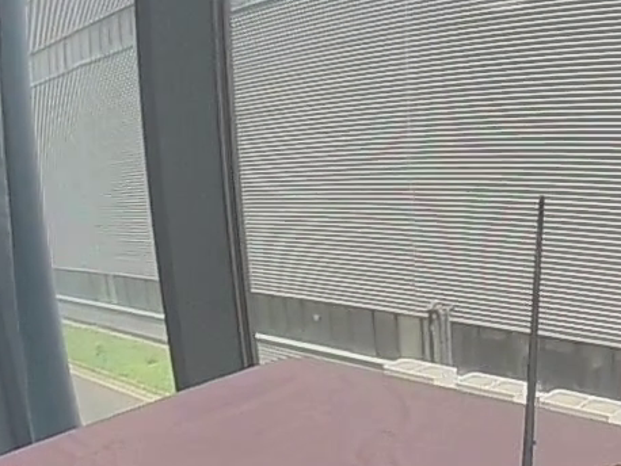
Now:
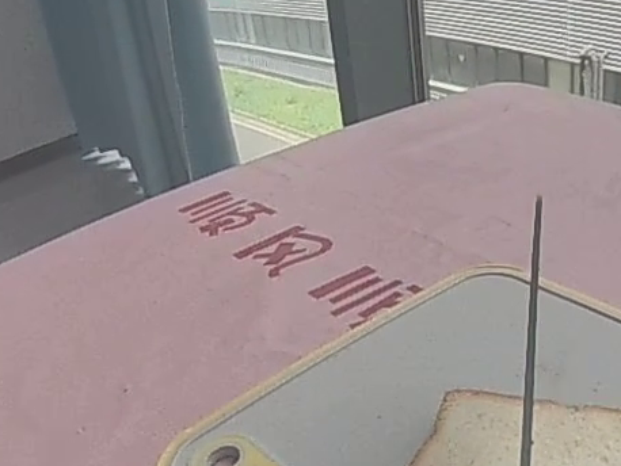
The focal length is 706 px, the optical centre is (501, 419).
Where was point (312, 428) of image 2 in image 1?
out of view
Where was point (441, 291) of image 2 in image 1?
out of view
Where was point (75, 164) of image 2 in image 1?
out of view
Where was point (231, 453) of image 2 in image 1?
out of view
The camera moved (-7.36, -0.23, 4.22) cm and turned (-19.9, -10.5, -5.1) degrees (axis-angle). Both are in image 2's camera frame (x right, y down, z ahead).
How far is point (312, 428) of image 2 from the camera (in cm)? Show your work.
Same point in image 1: out of view, so can't triangulate
Depth ≈ 25.9 cm
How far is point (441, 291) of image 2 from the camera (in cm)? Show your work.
Same point in image 1: out of view, so can't triangulate
Depth ≈ 33.0 cm
